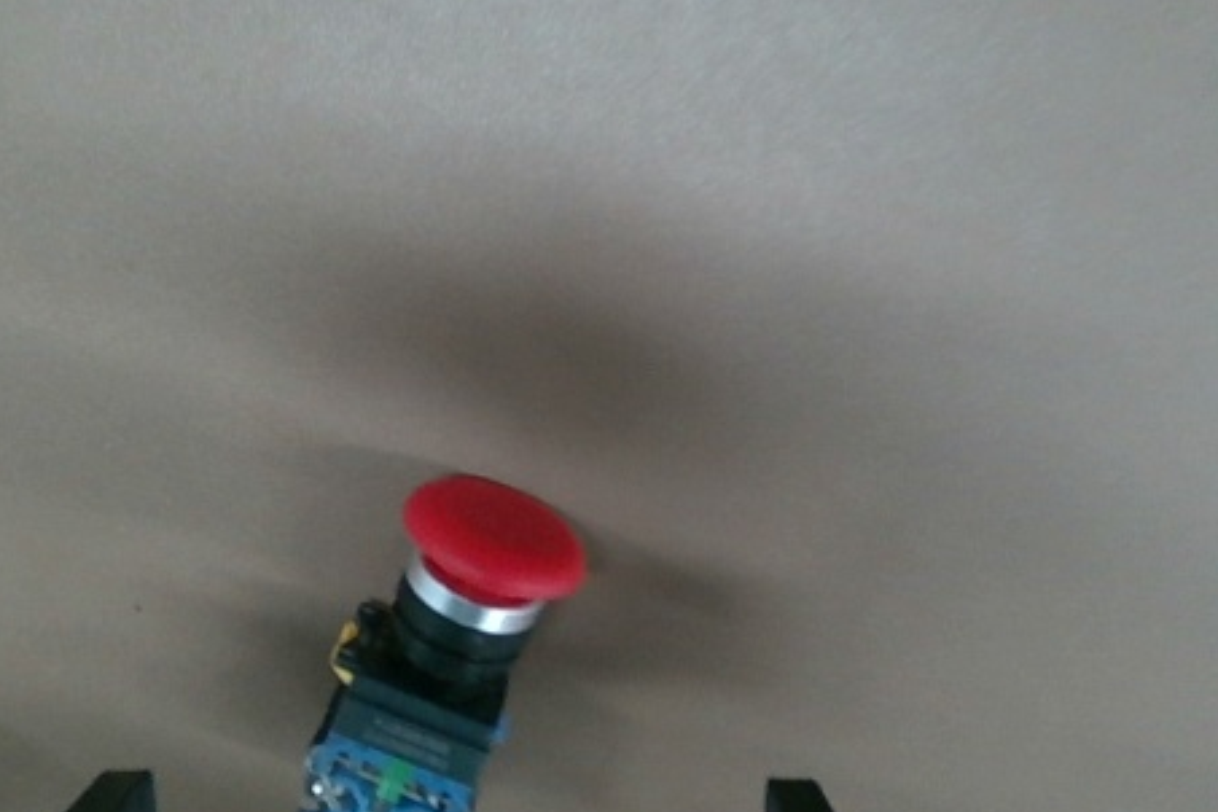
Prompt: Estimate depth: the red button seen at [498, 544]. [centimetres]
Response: 20.9

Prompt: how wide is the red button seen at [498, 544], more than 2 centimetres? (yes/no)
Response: yes

